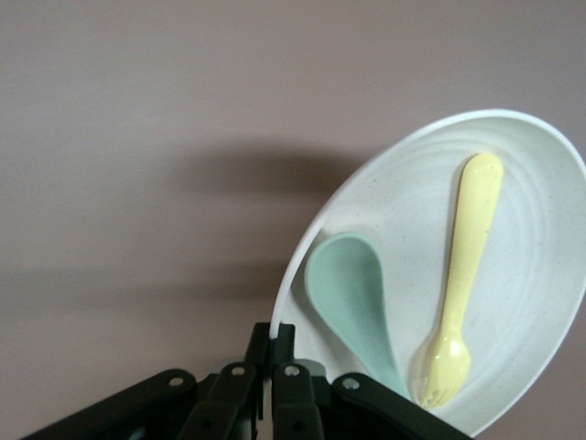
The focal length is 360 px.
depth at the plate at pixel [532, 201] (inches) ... 6.9
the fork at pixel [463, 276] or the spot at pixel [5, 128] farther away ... spot at pixel [5, 128]
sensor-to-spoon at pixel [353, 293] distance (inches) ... 6.3
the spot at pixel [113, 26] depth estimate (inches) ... 8.7
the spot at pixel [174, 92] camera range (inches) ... 9.2
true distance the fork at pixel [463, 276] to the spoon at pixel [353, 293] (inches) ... 2.4
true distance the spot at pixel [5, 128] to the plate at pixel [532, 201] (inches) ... 12.1
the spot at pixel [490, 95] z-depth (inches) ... 10.9
